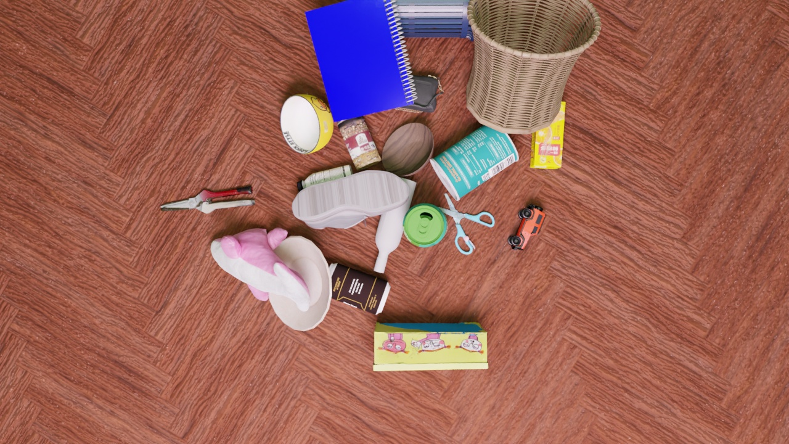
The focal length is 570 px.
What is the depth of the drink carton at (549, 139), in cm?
115.4
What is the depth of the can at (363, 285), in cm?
114.4
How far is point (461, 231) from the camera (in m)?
1.164
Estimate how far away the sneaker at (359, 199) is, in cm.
113.6
